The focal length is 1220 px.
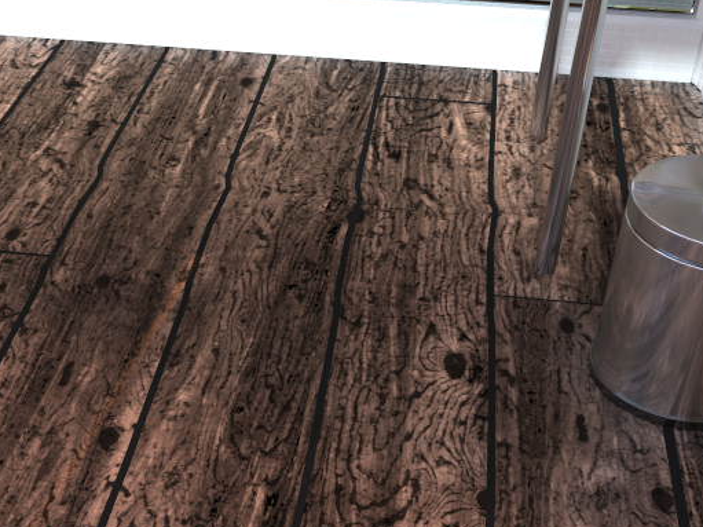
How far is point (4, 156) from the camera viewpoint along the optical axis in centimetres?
200

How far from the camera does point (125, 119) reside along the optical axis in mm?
2122

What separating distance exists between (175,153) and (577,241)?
2.21 ft

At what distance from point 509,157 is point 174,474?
893mm

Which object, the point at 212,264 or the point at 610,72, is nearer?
the point at 212,264

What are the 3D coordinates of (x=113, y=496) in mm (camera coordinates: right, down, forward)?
(-274, 267, 1400)

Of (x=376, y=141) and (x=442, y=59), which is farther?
(x=442, y=59)

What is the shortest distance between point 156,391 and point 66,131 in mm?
704

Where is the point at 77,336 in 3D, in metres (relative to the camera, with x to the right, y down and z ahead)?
(-0.37, 0.10, 1.62)

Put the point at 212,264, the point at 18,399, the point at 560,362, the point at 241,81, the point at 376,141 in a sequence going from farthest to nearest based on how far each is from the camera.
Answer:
the point at 241,81 > the point at 376,141 > the point at 212,264 > the point at 560,362 > the point at 18,399

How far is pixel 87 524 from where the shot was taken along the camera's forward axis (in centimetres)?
136

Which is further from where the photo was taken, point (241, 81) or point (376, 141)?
point (241, 81)

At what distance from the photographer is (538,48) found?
2.30 meters

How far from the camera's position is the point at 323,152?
6.73ft

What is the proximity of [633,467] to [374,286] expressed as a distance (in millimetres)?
452

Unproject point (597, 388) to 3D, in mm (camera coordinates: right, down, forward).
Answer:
(314, 159, 1587)

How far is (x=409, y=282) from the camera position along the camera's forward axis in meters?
1.75

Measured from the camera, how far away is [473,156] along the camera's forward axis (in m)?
2.06

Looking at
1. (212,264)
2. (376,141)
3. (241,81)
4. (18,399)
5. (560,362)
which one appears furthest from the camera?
(241,81)

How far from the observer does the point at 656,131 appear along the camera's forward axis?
7.06 ft

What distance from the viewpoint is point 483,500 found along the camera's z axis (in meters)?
1.42

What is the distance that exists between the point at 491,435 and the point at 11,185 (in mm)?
893

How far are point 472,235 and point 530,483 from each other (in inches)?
20.1
